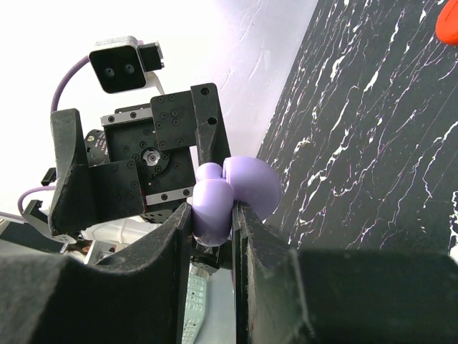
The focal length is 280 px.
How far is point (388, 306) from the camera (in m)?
0.031
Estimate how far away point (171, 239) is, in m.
0.091
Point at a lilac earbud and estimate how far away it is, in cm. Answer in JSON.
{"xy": [245, 179], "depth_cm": 13.9}
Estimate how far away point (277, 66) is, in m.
0.728
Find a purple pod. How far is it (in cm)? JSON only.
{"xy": [212, 193], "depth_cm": 13.0}
